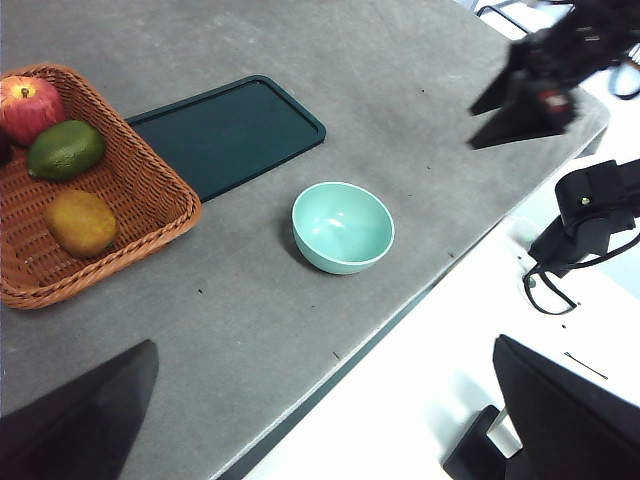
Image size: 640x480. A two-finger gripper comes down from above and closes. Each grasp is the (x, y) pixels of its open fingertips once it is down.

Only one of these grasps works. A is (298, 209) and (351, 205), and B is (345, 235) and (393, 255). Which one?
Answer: B

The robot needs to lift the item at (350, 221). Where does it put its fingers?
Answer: [[341, 233], [398, 238]]

